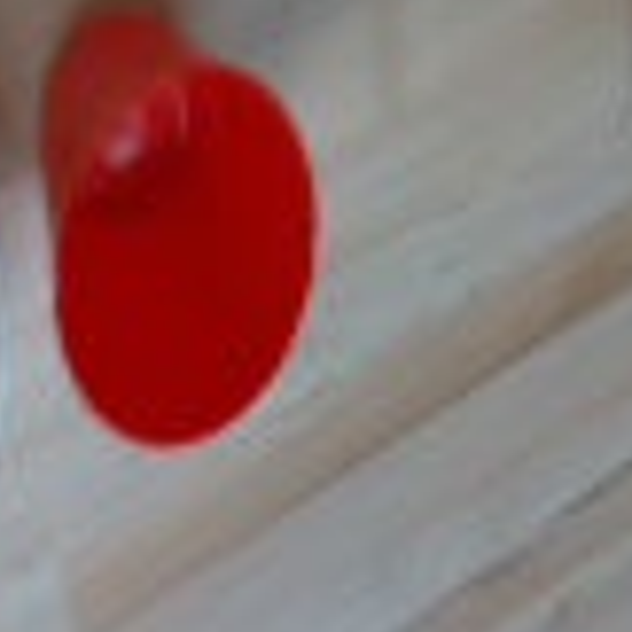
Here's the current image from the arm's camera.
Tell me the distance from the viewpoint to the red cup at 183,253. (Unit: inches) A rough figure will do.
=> 12 inches
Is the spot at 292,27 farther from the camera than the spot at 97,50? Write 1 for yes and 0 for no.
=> 1
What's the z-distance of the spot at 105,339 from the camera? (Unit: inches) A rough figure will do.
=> 11 inches
